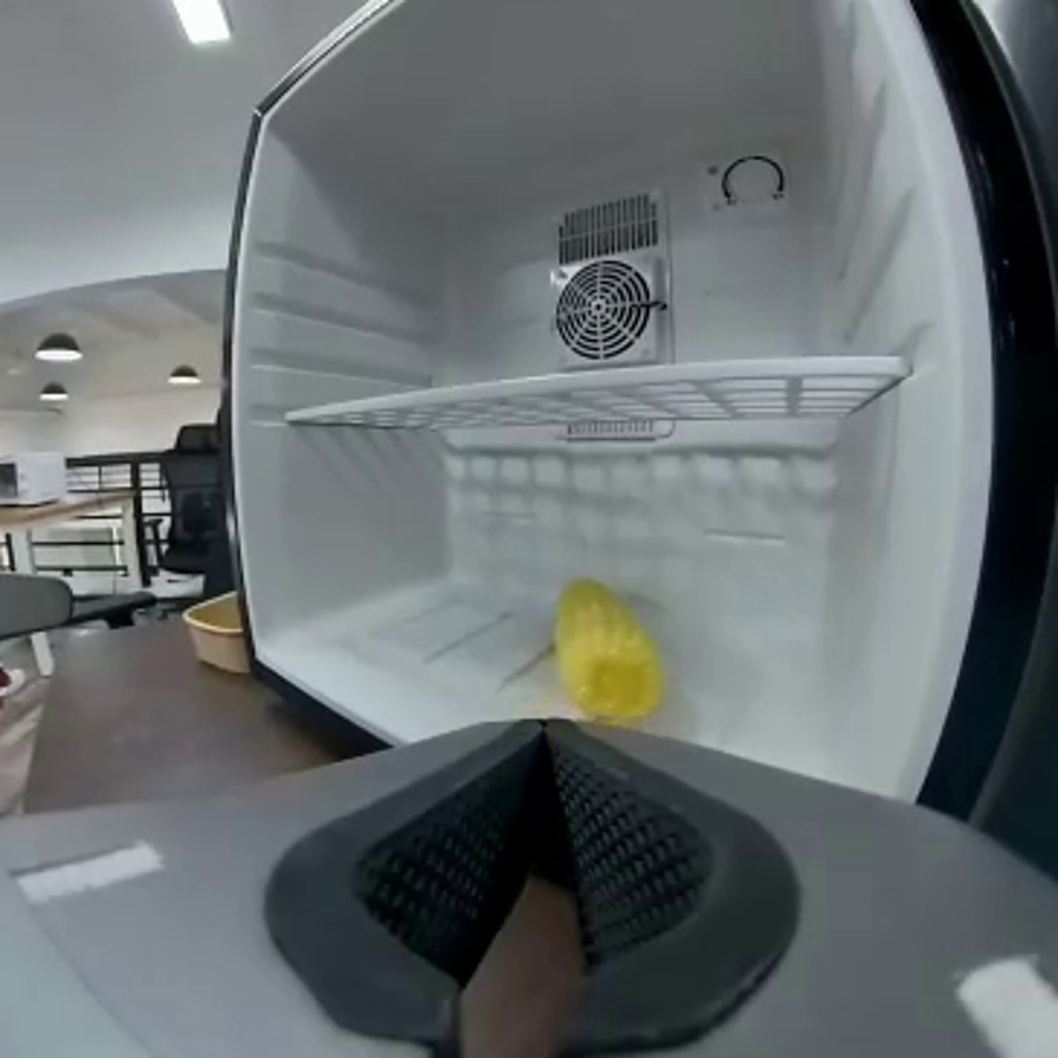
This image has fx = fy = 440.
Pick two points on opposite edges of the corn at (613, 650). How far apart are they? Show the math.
Physical span ~ 4.8 cm
Edge pixels: (556, 665), (654, 640)
Apparent span = sqrt((654 - 556)**2 + (665 - 640)**2) = 101 px
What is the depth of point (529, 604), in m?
0.395
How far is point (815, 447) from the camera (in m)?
0.278
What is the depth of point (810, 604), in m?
0.281
